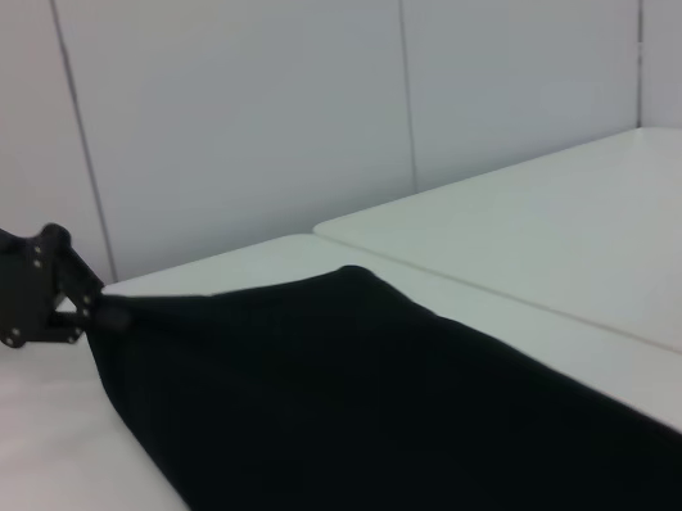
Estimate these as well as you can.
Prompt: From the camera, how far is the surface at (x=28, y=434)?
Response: ~49.4cm

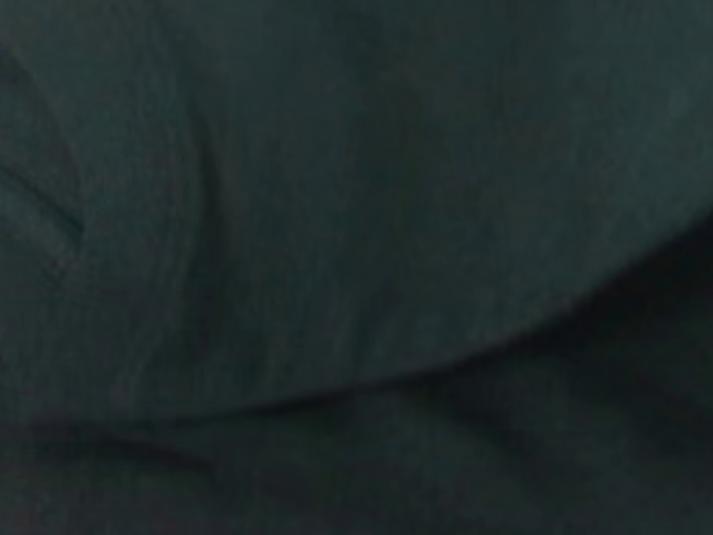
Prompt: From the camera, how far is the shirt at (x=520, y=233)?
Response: ~25.1cm

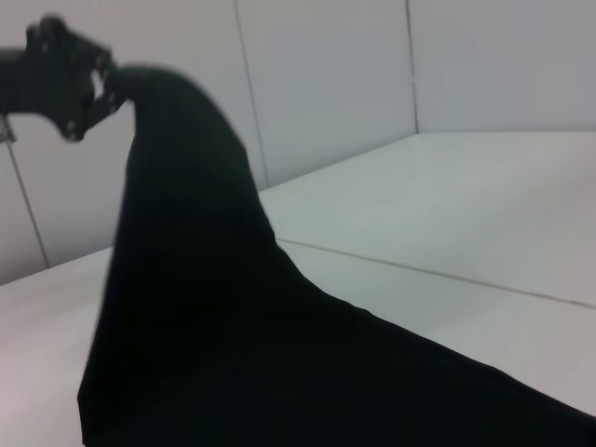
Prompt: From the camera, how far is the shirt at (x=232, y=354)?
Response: ~44.3cm

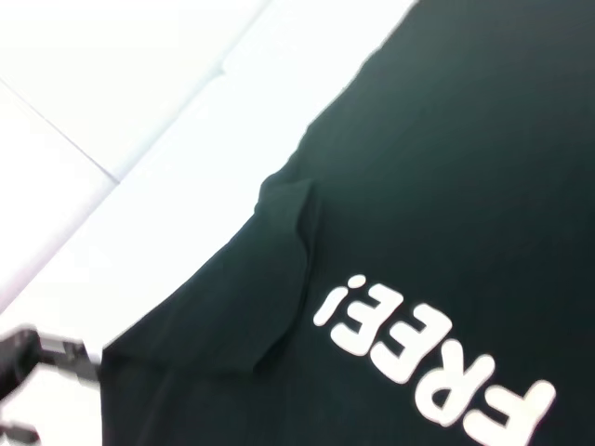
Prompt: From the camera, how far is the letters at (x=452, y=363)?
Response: ~34.0cm

